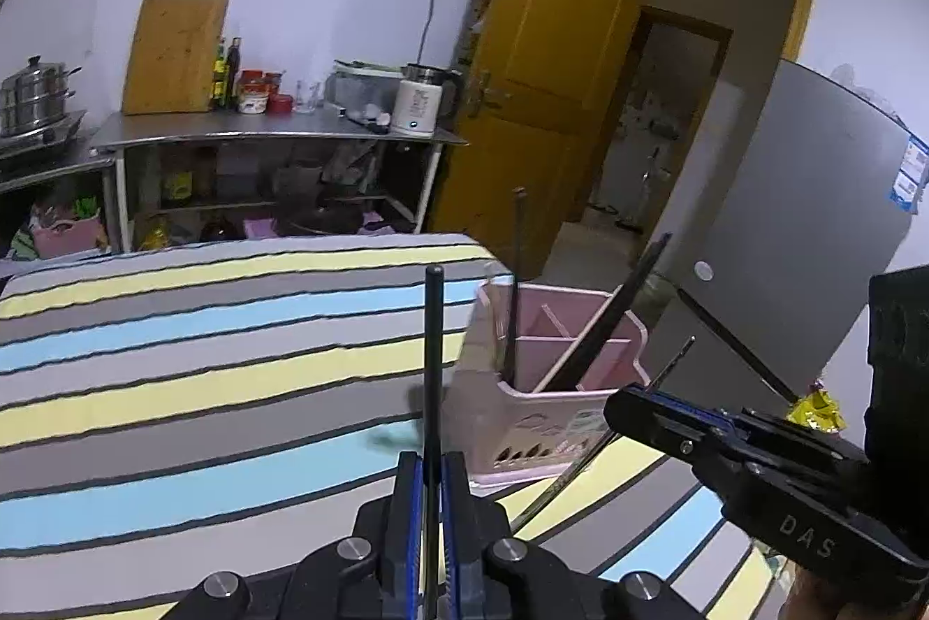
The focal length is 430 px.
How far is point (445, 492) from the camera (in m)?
0.101
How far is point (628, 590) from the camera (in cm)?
6.4
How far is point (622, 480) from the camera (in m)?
0.386
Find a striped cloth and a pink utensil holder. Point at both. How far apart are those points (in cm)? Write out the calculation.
Striped cloth: at (161, 420), depth ≈ 31.2 cm
Pink utensil holder: at (510, 436), depth ≈ 32.0 cm
Gap across the image ≈ 29.2 cm
Depth gap = 32.0 - 31.2 = 0.8 cm
Distance = sqrt(gap across the image^2 + depth gap^2) = sqrt(29.2^2 + 0.8^2) = 29.2 cm
